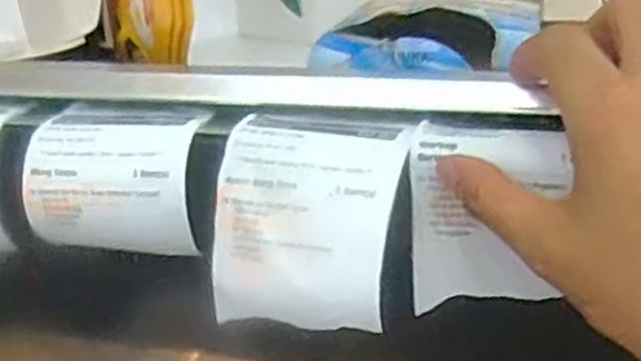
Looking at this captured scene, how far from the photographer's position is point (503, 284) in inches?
13.46

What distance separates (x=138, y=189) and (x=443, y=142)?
0.441 feet

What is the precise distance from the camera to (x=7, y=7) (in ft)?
1.96

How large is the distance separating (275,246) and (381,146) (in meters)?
0.06

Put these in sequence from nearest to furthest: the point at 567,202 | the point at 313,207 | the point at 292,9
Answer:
the point at 567,202, the point at 313,207, the point at 292,9

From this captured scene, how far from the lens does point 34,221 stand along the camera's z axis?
382mm

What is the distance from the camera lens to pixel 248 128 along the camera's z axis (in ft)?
1.20

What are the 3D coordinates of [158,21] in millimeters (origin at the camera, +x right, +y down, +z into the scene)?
(-87, -85, 454)

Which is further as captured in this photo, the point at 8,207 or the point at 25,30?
the point at 25,30

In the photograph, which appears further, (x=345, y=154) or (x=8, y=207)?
(x=8, y=207)

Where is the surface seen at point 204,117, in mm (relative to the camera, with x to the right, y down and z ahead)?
(-54, -29, 389)

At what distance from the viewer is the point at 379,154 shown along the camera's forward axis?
13.45 inches

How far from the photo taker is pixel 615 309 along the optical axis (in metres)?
0.27

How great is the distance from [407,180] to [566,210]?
7.7 cm

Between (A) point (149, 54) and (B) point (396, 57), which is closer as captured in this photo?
(B) point (396, 57)

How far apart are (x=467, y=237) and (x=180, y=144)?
131 millimetres

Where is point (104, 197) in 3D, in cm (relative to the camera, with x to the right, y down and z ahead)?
(-9.6, 0.8, 37.3)

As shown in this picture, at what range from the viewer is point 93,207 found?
1.229 ft

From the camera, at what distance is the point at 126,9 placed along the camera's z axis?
0.49m

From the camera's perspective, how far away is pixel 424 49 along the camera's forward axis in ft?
1.26

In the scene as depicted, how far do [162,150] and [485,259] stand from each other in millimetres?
147

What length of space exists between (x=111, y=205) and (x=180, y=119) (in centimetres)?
5.0

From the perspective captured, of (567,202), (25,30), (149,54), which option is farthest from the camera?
(25,30)
